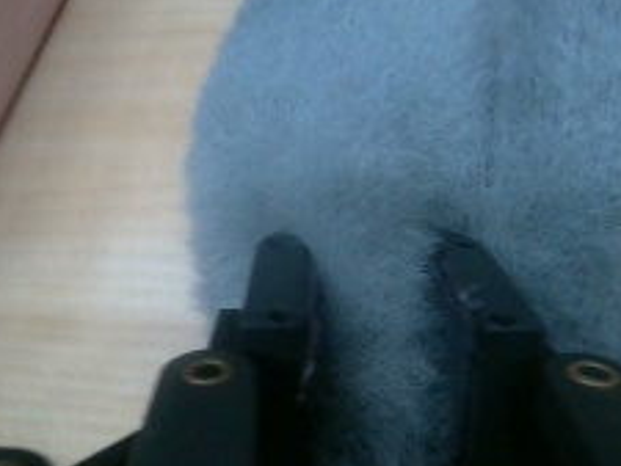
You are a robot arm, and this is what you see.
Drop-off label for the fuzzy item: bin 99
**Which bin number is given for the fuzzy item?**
Bin 99

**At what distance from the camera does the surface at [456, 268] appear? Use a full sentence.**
From where the picture was taken, the surface at [456, 268] is about 3.6 in away.

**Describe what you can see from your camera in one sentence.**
Two black gripper fingers are over a fuzzy blue-grey item lying on a pale wood-look surface, with part of something pinkish in the top left corner.

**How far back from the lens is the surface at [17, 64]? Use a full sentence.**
The camera sees the surface at [17, 64] at a depth of 9.8 in.

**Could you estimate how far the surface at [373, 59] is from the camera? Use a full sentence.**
In this image, the depth of the surface at [373, 59] is roughly 6.1 in.

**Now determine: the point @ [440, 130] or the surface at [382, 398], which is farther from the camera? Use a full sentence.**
Of the pair the point @ [440, 130] and the surface at [382, 398], the one farther out is the point @ [440, 130].

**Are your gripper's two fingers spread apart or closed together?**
Spread apart

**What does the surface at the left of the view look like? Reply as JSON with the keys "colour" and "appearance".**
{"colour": "light tan", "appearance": "wood grain"}

